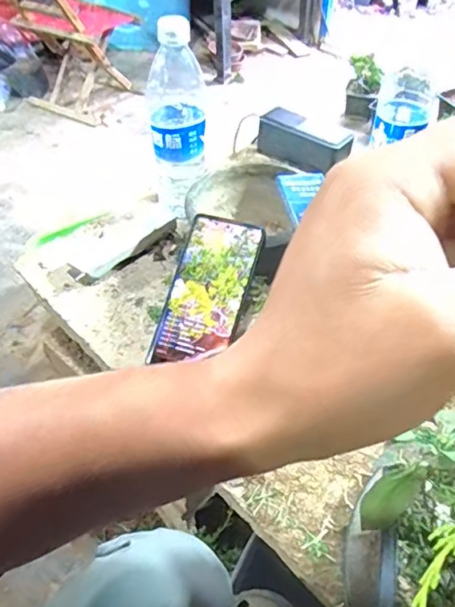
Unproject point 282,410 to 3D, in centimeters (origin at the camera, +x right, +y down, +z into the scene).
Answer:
(1.7, 3.2, 16.0)

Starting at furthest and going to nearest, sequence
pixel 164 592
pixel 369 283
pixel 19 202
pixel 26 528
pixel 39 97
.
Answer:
pixel 39 97, pixel 19 202, pixel 164 592, pixel 26 528, pixel 369 283

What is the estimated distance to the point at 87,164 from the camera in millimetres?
2000

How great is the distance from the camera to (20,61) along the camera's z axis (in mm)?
2085

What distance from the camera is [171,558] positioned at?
1.206 ft

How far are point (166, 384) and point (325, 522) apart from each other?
293 mm

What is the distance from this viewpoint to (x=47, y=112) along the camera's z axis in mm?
2081

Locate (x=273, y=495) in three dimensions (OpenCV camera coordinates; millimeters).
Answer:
(38, 158, 439)

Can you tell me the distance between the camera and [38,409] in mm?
221

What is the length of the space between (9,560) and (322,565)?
23.7 centimetres

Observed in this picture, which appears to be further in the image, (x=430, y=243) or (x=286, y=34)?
(x=286, y=34)

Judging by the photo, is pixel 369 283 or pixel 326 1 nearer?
pixel 369 283

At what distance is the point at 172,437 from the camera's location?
0.587 ft

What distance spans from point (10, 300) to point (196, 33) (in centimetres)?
155.2

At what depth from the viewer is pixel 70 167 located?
199.0 cm

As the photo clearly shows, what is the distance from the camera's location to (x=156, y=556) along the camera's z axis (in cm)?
36.8

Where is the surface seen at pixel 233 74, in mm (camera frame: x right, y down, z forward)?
(28, -929, 2265)

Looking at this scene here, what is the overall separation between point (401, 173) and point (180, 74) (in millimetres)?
506

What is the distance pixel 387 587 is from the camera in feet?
0.867

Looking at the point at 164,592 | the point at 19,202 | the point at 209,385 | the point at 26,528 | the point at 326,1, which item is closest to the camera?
the point at 209,385

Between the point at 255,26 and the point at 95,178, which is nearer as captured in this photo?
the point at 95,178

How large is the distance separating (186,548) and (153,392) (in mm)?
240
